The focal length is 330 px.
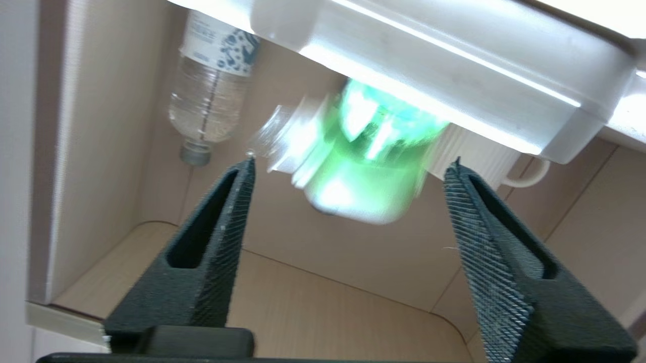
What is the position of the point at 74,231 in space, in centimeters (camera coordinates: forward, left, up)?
(27.5, 21.1, -3.7)

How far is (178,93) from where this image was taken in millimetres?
305

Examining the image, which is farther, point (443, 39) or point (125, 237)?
point (125, 237)

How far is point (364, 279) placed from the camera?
1.484 feet

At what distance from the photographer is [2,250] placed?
0.533 meters

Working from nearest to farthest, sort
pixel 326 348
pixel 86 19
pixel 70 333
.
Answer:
pixel 86 19
pixel 70 333
pixel 326 348

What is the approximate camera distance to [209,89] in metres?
0.304

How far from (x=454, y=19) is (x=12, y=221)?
689mm

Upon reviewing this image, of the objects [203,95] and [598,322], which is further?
[203,95]

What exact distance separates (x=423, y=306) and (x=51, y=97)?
1.519ft

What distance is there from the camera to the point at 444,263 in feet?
1.403

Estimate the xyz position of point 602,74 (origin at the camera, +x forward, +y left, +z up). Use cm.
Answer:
(7.4, -6.3, 2.6)

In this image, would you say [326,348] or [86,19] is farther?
[326,348]

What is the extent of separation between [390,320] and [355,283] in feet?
0.219

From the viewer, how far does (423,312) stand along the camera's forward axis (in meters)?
0.468

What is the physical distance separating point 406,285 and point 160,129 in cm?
36.6

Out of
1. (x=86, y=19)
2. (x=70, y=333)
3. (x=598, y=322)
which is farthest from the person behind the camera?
(x=70, y=333)

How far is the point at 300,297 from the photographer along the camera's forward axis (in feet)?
1.362

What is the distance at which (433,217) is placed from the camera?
40.7cm

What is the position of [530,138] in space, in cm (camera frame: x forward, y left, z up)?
(8.4, -5.3, 1.3)

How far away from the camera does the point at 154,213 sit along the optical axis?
417 mm

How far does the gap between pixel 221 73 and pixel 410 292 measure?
36.3 cm

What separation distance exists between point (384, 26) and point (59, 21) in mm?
209
